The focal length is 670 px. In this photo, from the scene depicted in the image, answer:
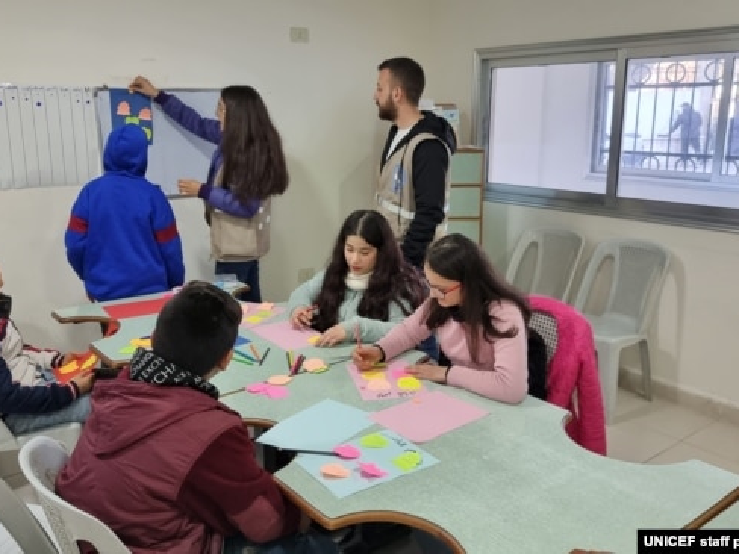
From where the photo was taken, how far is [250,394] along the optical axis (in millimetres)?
1960

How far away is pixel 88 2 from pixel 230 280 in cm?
160

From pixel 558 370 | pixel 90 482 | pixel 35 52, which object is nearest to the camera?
pixel 90 482

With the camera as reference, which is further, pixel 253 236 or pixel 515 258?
pixel 515 258

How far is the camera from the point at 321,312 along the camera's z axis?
2551 mm

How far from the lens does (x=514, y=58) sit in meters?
4.28

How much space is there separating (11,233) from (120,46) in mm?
1127

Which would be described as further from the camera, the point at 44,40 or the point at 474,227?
the point at 474,227

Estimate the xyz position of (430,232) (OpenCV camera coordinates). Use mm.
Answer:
(271, -198, 2979)

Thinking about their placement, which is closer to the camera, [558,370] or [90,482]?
[90,482]

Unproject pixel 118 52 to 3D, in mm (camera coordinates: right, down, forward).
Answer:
(-1323, -1186, 3496)

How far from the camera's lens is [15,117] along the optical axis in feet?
10.7

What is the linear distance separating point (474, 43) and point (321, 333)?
278 cm

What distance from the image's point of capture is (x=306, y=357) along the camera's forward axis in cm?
224

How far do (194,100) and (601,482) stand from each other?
123 inches

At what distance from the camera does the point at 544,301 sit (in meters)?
2.28

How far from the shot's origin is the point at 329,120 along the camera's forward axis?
437 centimetres

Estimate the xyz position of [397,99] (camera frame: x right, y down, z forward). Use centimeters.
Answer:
(13, -81, 307)

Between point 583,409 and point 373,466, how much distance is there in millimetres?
900

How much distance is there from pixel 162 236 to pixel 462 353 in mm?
1521

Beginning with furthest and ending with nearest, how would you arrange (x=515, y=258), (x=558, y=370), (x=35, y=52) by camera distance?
(x=515, y=258)
(x=35, y=52)
(x=558, y=370)

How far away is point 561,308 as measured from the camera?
223 centimetres

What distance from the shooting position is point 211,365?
1459mm
